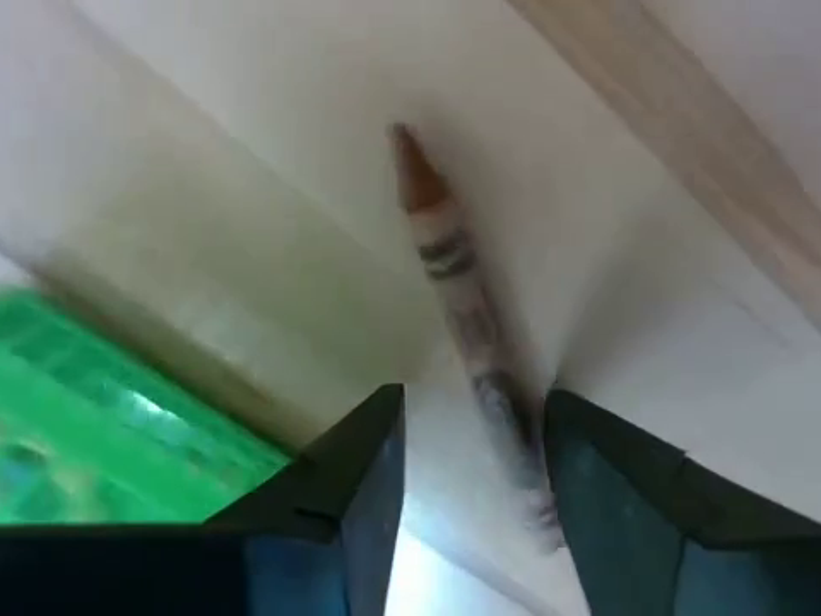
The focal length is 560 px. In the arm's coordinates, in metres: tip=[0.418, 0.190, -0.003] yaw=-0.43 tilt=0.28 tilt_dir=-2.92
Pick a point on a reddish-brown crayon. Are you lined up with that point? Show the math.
Reddish-brown crayon: pixel (452, 293)
Going straight down, the gripper lands at: (477, 409)
Offset right in the picture ≈ -0.005 m
Offset up in the picture ≈ 0.026 m
Picture right, in the arm's axes = (cos(yaw), sin(yaw)) = (cos(-0.43), sin(-0.43)) = (0.909, -0.417)
Picture up, in the arm's axes = (-sin(yaw), cos(yaw)) = (0.417, 0.909)
Move = offset right * picture right + offset up * picture up = -0.005 * (0.909, -0.417) + 0.026 * (0.417, 0.909) = (0.006, 0.026) m
Goal = tip + move = (0.418, 0.190) + (0.006, 0.026) = (0.424, 0.216) m
Length of the move = sqrt(0.006^2 + 0.026^2) = 0.027 m
Lined up (within 0.02 m)? 0.027 >= 0.02, so no
